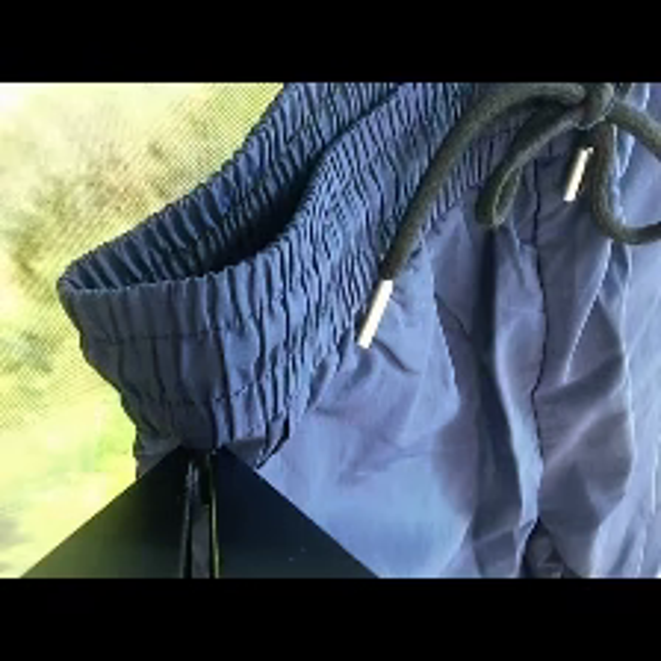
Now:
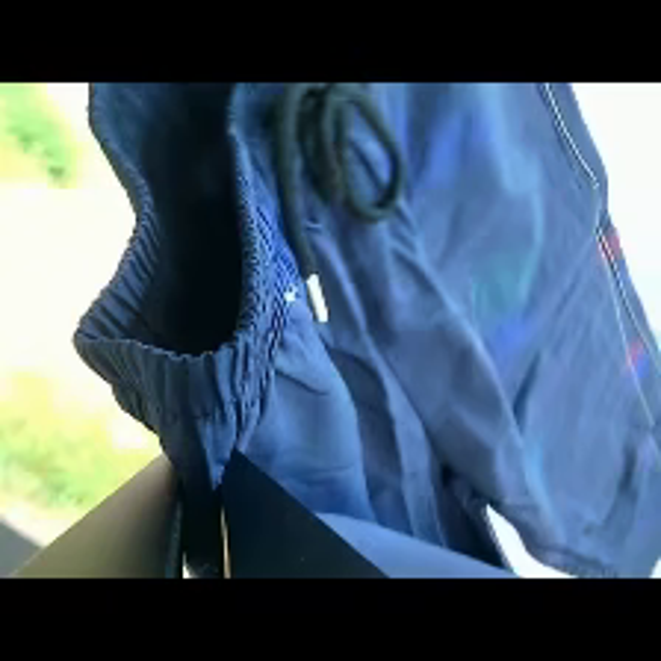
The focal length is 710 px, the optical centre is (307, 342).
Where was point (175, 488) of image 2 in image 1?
on the gripper
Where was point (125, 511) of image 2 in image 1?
on the gripper
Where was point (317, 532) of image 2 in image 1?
on the gripper
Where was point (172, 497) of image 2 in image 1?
on the gripper
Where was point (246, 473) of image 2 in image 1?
on the gripper
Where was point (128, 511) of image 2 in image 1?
on the gripper
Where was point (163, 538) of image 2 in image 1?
on the gripper
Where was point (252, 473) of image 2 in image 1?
on the gripper
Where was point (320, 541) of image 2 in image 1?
on the gripper
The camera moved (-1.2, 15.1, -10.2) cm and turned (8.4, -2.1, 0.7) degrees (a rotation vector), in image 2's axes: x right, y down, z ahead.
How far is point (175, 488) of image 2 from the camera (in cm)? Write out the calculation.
In image 1: it moves with the camera, so can't triangulate
Depth: about 13.3 cm
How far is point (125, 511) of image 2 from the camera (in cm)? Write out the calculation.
In image 1: it moves with the camera, so can't triangulate
Depth: about 12.1 cm
